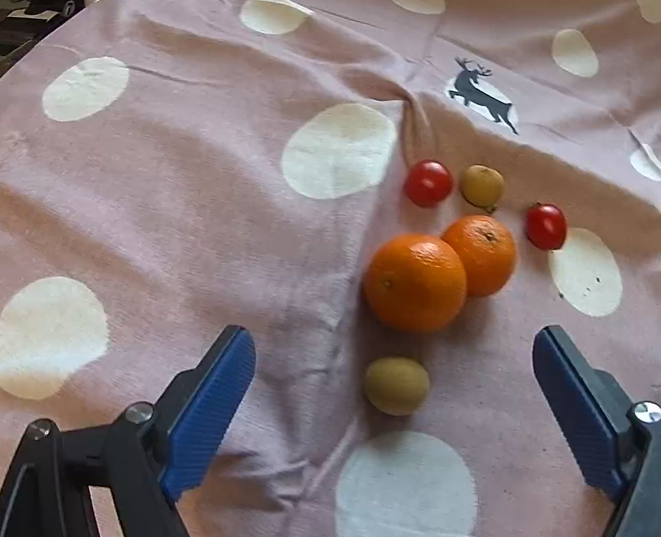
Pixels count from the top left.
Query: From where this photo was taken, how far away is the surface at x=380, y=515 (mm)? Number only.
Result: 142
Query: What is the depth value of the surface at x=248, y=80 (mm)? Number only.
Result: 243
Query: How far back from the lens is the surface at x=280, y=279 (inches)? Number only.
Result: 6.7
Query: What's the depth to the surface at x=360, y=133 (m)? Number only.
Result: 0.212
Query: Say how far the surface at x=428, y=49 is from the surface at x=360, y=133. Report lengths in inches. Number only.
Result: 6.9
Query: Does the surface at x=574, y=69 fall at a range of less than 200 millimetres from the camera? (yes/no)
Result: No
